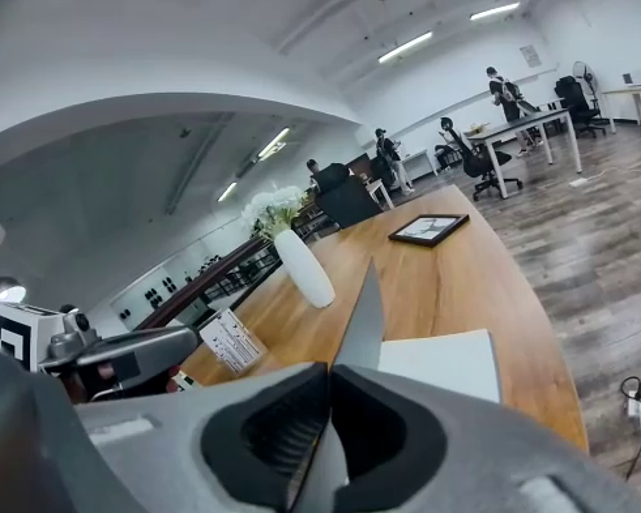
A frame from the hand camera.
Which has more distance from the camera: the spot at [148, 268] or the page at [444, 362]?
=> The spot at [148, 268].
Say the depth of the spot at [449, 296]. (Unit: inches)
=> 11.0 in.
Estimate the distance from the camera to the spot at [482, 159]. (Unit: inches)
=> 72.3 in.
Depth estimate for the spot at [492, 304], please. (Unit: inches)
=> 8.4 in.
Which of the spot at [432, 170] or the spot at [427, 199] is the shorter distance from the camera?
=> The spot at [427, 199].
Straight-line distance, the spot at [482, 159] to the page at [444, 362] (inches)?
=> 109.0 in.
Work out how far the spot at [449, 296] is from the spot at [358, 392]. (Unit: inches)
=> 11.1 in.
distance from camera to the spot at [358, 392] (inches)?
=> 2.9 in.
